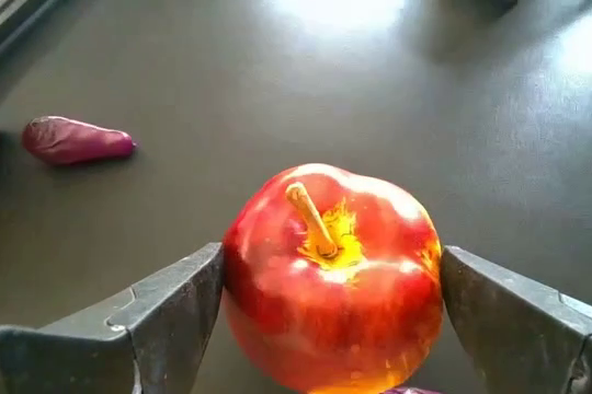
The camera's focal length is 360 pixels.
### Along the approach vector, what's the offset from the TCP to the purple root? Answer in a sentence.
The forward offset of the purple root from the gripper's fingertips along the gripper's pointing direction is 98 mm.

### How far to the side of the end effector does the purple root lie? Answer in a sentence.
The lateral move that lines the hand up with the purple root is 135 mm to the left.

### vertical offset of the purple root from the tool axis in the tool frame? Answer in a sentence.
Looking through the wrist camera, the vertical separation between the gripper's forward line and the purple root is 20 mm up.

### Give the distance from the end effector fingertips to the red apple. Answer in a sentence.
The gap between the jaw tips and the red apple is about 17 mm.

